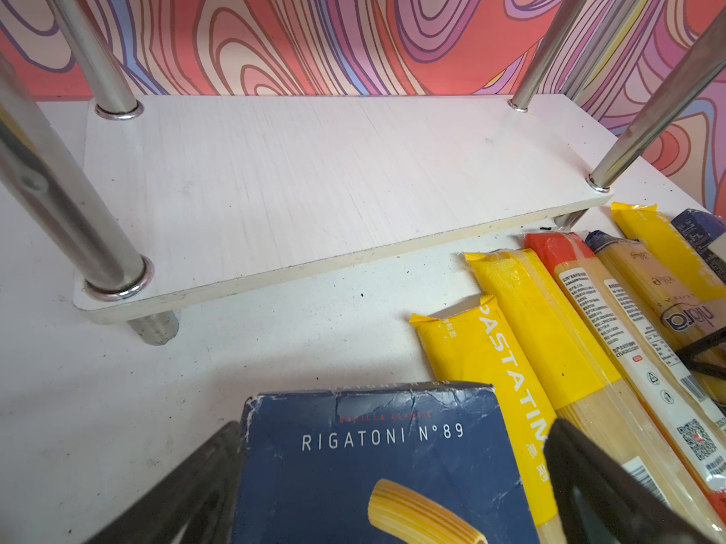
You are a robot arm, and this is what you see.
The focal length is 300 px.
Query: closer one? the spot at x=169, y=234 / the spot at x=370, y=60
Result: the spot at x=169, y=234
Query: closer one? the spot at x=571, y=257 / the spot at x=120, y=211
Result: the spot at x=120, y=211
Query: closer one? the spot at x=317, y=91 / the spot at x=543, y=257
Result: the spot at x=543, y=257
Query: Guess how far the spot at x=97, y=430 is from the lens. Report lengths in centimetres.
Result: 20.3 centimeters
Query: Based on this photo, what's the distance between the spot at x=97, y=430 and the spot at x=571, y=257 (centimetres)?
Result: 42.0 centimeters
